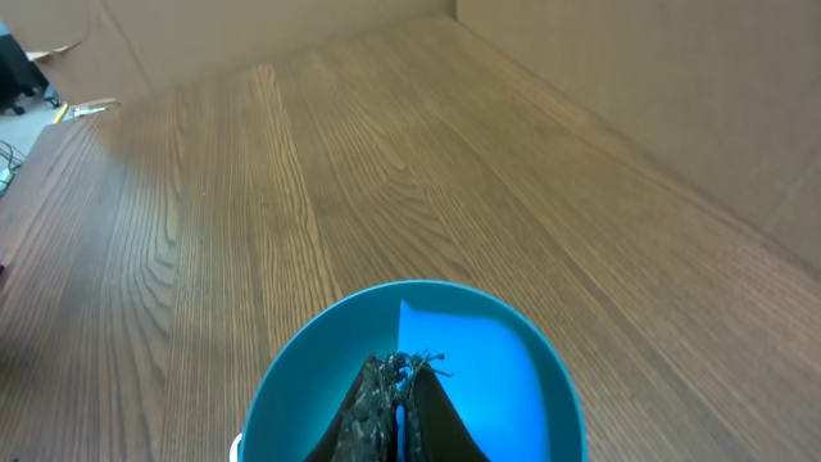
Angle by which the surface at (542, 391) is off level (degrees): 67°
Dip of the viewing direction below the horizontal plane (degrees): 45°
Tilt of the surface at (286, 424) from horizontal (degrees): 76°
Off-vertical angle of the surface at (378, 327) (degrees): 14°
